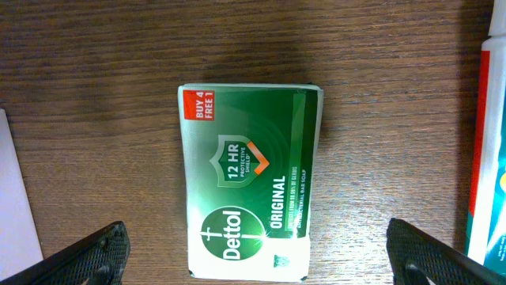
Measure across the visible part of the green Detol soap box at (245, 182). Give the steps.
True size ≈ 5.1 cm
Endpoints: (186, 182), (311, 182)
Apparent size = 311 − 186 = 125 px
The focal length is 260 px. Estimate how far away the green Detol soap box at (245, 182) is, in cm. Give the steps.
Depth = focal length × true size / apparent size = 260 × 5.1 / 125 = 10.6 cm
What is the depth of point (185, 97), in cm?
9.9
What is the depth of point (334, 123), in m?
0.124
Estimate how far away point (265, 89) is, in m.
0.095
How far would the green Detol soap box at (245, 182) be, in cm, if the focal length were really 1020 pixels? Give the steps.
Depth = focal length × true size / apparent size = 1020 × 5.1 / 125 = 41.6 cm
